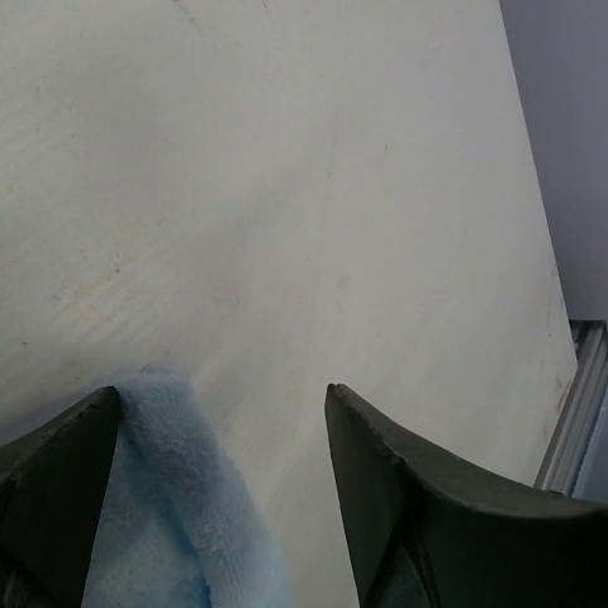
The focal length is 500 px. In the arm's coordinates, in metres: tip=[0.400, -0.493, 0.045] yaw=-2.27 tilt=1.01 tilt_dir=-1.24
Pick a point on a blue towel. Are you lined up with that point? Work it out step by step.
Blue towel: at (184, 538)
Spot straight below the gripper: (176, 378)
Offset right in the picture ≈ 0.000 m
Offset up in the picture ≈ -0.055 m
Picture right, in the arm's axes = (cos(yaw), sin(yaw)) = (cos(-2.27), sin(-2.27)) = (-0.644, -0.765)
Picture up, in the arm's axes = (-sin(yaw), cos(yaw)) = (0.765, -0.644)
Move = offset right × picture right + offset up × picture up = 0.000 × (-0.644, -0.765) + (-0.055) × (0.765, -0.644) = (-0.042, 0.035) m
New position = tip + move = (0.400, -0.493) + (-0.042, 0.035) = (0.358, -0.458) m
Length of the move = √((-0.042)² + 0.035²) = 0.055 m
Lined up (within 0.02 m)? 0.055 ≥ 0.02, so no
